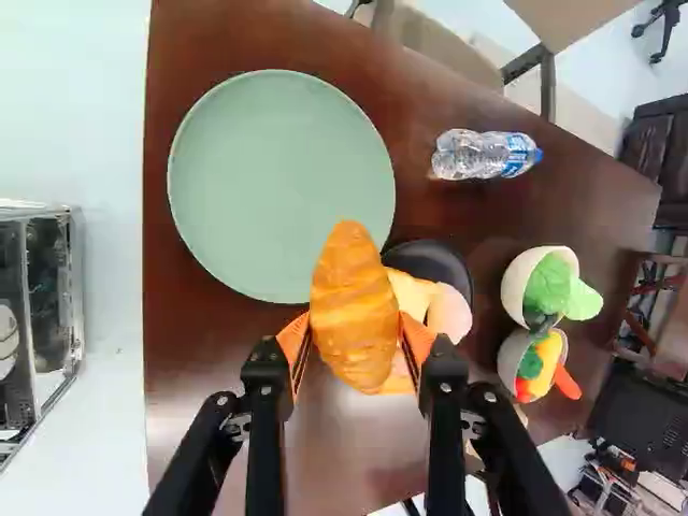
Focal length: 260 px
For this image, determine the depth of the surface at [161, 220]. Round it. 26 centimeters.
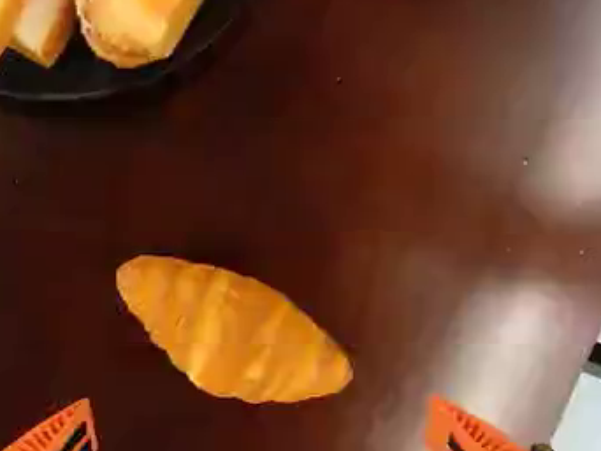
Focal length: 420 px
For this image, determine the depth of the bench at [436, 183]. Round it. 28 centimeters.
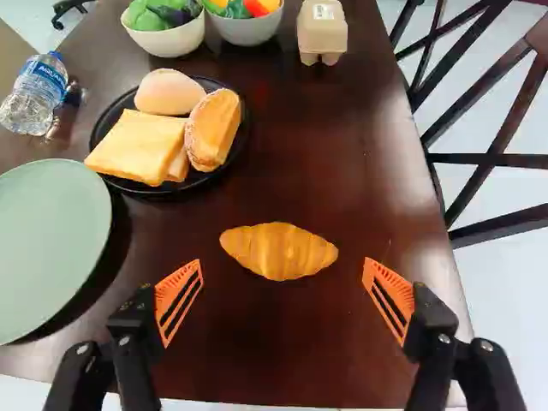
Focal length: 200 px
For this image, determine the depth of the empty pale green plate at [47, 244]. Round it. 26 centimeters.
